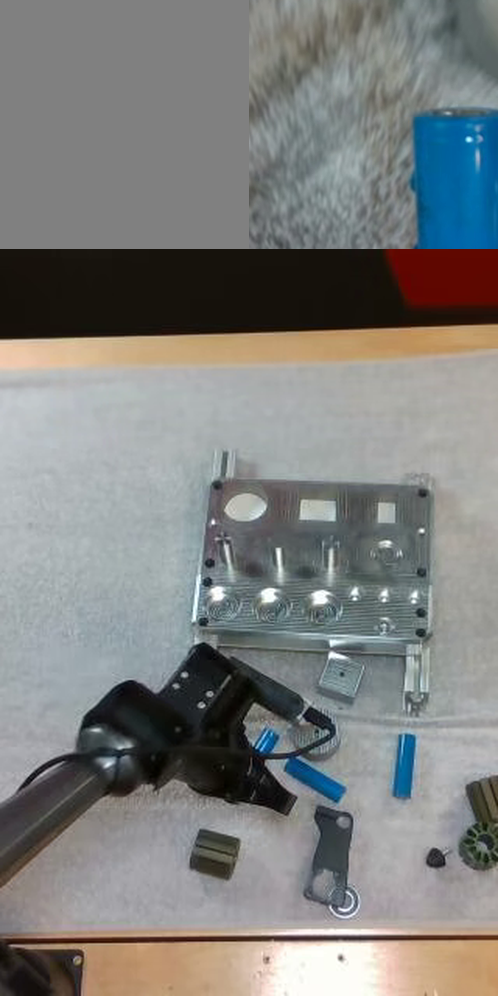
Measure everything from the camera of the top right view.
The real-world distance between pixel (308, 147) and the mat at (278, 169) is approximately 0.4 in.
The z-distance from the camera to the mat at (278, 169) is 5.7 in.
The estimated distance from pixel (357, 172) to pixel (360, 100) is 0.8 in.
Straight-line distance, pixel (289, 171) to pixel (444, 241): 2.7 in.
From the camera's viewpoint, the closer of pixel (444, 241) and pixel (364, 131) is pixel (444, 241).
